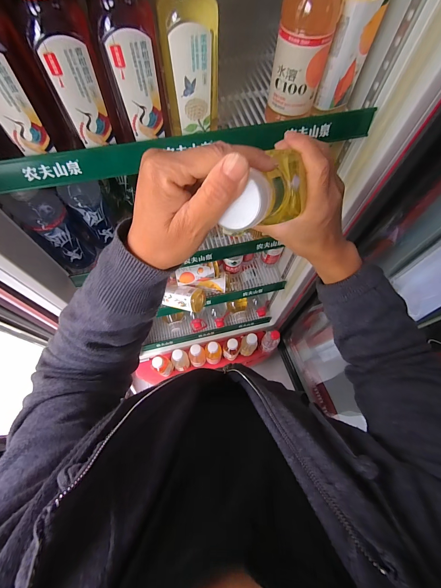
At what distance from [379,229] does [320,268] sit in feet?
0.727

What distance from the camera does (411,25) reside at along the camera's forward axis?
307 mm

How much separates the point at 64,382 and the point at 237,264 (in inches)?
24.13

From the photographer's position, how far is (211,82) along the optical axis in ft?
0.993

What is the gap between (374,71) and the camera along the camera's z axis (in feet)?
1.208

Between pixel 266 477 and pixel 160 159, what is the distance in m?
0.244

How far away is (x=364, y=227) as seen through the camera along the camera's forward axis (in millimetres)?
457

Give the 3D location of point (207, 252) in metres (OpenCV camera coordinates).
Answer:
(-0.030, -0.094, 0.598)

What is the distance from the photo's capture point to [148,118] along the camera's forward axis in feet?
1.038

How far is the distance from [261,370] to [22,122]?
1.451 meters

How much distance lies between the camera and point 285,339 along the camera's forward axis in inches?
45.43

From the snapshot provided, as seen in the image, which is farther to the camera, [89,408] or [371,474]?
[89,408]

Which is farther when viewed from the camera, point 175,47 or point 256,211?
point 175,47

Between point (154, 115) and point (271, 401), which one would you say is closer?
point (271, 401)

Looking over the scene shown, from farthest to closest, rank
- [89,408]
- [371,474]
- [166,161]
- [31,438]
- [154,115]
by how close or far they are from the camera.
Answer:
[154,115] > [89,408] > [31,438] > [371,474] > [166,161]

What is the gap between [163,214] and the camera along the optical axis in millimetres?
171

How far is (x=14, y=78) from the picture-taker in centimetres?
25.5

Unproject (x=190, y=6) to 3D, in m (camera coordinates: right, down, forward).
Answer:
(-0.029, -0.282, 0.257)

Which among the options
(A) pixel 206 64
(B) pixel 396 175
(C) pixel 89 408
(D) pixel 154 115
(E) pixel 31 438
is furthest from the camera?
(B) pixel 396 175

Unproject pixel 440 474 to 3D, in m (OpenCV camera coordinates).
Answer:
(0.163, 0.134, 0.195)

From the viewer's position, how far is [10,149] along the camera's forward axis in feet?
1.030

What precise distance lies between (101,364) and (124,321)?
0.241 ft

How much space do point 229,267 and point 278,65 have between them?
1.781 feet
